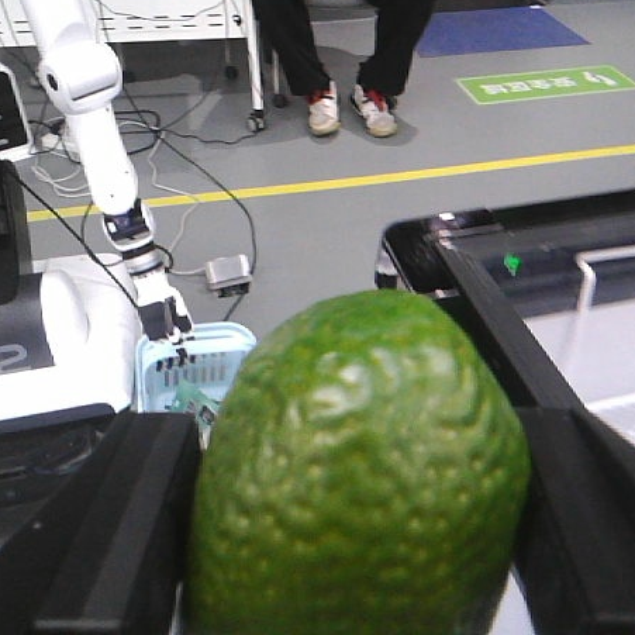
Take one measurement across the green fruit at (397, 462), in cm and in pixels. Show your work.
Physical size ≈ 4.7 cm
Edges: (203, 462), (528, 462)
Size in pixels = 528 − 203 = 325 px
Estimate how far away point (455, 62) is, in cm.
349.8
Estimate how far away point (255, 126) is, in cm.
281.1
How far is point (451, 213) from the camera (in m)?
0.650
